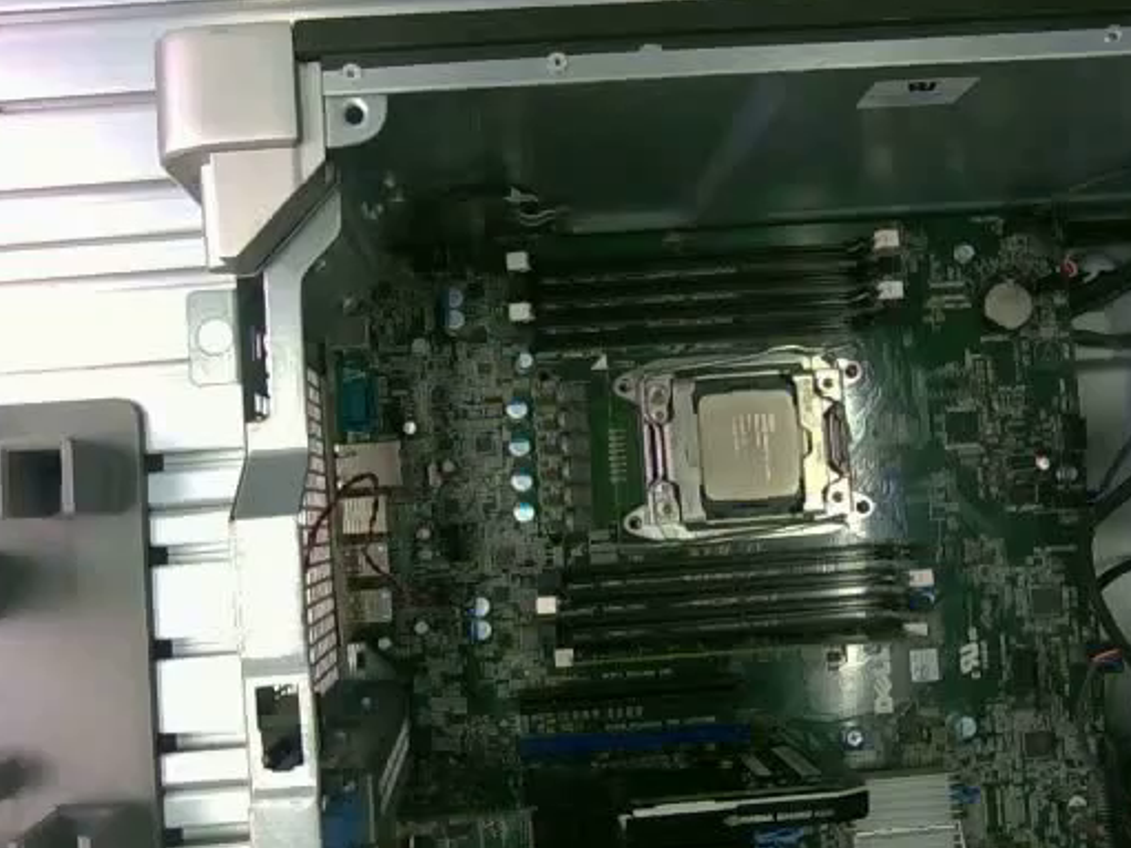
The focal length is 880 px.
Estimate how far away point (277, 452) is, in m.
0.22
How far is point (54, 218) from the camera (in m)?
0.38
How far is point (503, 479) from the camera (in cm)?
35.7
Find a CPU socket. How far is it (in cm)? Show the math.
Location: (744, 432)
Opposite edges: (644, 451), (848, 438)
Span in pixels = √((848 − 644)² + (451 − 438)²) = 204 px
Real span ≈ 8.3 cm
Depth = focal length × real span ÷ span in pixels = 880 × 8.3 ÷ 204 = 35.8 cm
